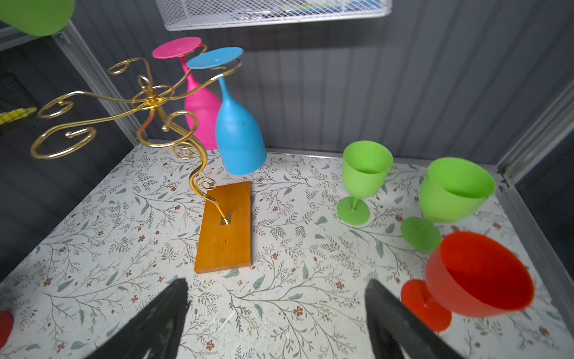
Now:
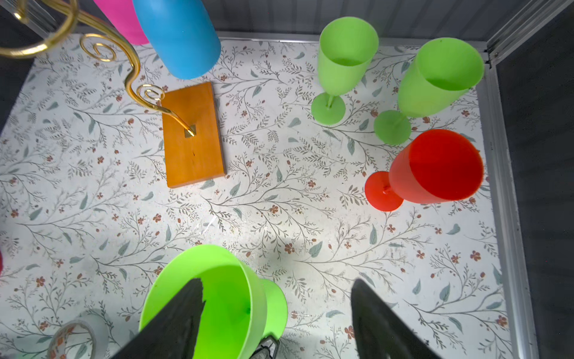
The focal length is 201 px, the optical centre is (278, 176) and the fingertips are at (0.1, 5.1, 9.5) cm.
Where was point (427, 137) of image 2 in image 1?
[458, 236]
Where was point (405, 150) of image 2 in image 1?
[438, 251]
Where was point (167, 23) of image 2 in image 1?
[235, 138]
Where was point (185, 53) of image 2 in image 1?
[242, 158]
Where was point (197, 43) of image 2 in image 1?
[252, 152]
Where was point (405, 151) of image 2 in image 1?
[437, 252]
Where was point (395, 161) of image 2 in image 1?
[430, 264]
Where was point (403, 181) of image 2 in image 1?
[444, 287]
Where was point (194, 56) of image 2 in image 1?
[248, 161]
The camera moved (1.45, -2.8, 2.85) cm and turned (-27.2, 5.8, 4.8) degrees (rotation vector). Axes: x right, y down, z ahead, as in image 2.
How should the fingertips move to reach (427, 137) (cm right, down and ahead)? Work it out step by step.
Match in image 1: (458, 236)
Lens distortion: small, but non-square pixels can throw off triangulation
Estimated depth ~ 25.6 cm
Right of the camera ~ 19.1 cm
Down from the camera ~ -4.6 cm
From the fingertips = (right, down, depth) - fingertips = (19.1, -4.6, 25.6) - (0.1, 5.1, 9.5) = (19.0, -9.7, 16.1) cm
Between the fingers? no
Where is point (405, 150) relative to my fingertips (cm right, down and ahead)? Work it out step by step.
Match in image 1: (438, 251)
Lens distortion: small, but non-square pixels can throw off triangulation
Estimated depth ~ 25.4 cm
Right of the camera ~ 16.2 cm
Down from the camera ~ -3.0 cm
From the fingertips = (right, down, depth) - fingertips = (16.2, -3.0, 25.4) - (0.1, 5.1, 9.5) = (16.1, -8.1, 15.9) cm
Between the fingers? no
